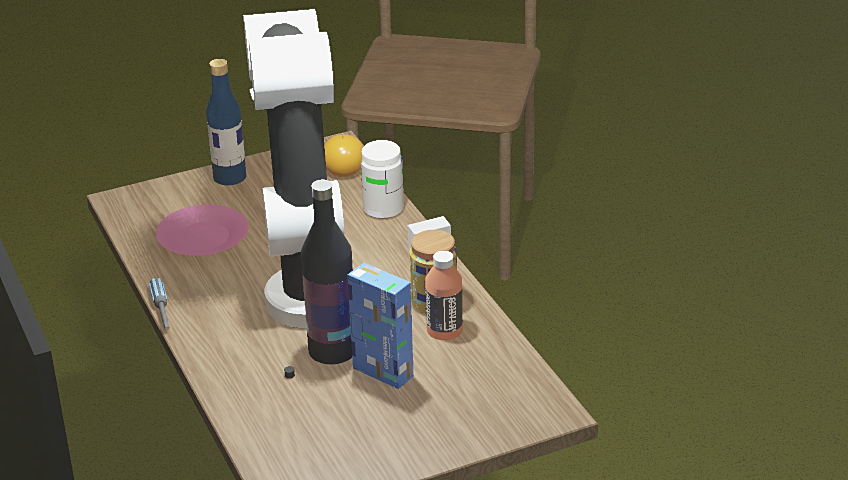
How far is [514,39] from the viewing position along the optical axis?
5464mm

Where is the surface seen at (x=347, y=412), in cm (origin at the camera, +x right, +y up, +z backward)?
(-11.3, -25.5, -254.9)

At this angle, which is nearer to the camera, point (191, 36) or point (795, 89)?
point (795, 89)

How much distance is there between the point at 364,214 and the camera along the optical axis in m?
2.99

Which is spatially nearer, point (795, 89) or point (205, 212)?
point (205, 212)

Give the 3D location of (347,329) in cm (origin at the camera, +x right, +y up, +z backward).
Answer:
(-11.6, -13.6, -262.1)

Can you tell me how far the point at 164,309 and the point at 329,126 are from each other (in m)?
2.33

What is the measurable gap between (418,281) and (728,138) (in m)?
2.41

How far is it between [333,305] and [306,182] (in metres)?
0.19

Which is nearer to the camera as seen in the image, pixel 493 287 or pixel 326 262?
pixel 326 262

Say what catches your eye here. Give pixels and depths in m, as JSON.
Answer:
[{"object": "bottle", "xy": [326, 282], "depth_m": 2.559}]

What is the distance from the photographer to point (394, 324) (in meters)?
2.52

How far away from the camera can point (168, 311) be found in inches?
109.04

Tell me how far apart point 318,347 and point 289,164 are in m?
0.28

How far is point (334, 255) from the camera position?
8.339 feet

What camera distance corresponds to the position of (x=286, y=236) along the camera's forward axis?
263.7 cm

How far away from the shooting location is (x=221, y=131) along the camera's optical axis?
9.907 ft

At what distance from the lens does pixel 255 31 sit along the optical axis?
277.6 cm
